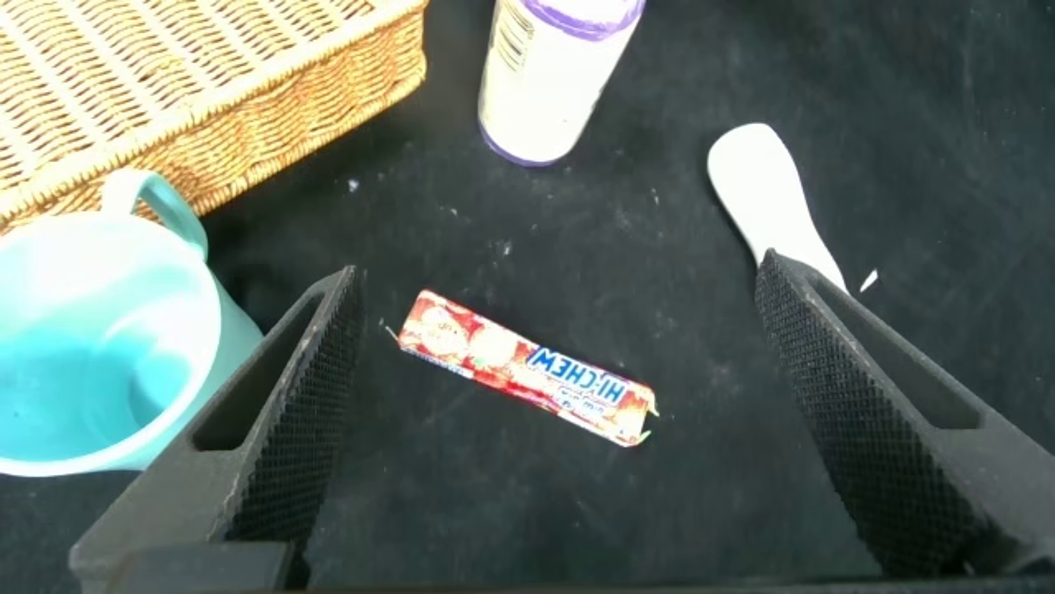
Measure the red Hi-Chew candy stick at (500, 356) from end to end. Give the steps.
Actual size ≈ 12.4 cm
Opposite edges: (407, 316), (643, 419)
Size in the image = √((643 - 407)² + (419 - 316)²) = 257 px
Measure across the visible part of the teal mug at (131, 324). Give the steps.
Actual size ≈ 9.9 cm
Opposite edges: (131, 170), (131, 467)
Size in the image = 467 - 170 = 297 px
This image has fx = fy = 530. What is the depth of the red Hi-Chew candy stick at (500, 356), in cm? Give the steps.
Distance from the camera = focal length × actual size / size in the image = 530 × 12.4 / 257 = 25.6 cm
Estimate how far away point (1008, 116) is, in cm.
41.1
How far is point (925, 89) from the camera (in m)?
0.403
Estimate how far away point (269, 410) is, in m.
0.075
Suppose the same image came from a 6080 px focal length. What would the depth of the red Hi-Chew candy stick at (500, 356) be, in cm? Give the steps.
Distance from the camera = focal length × actual size / size in the image = 6080 × 12.4 / 257 = 293.4 cm
